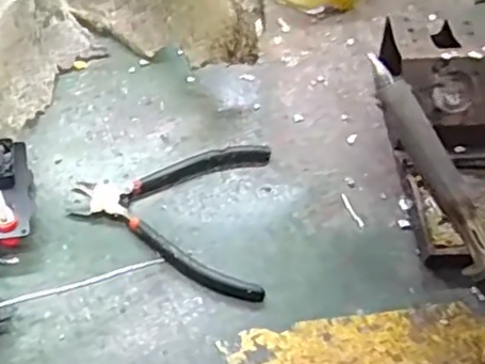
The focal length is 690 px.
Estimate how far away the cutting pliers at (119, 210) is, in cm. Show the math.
Edge pixels: (74, 186), (263, 299)
Real span parallel to the image plane ≈ 15.7 cm
Apparent span = sqrt((263 - 74)^2 + (299 - 186)^2) = 220 px
Depth = focal length * real span / apparent span = 690 * 15.7 / 220 = 49.2 cm
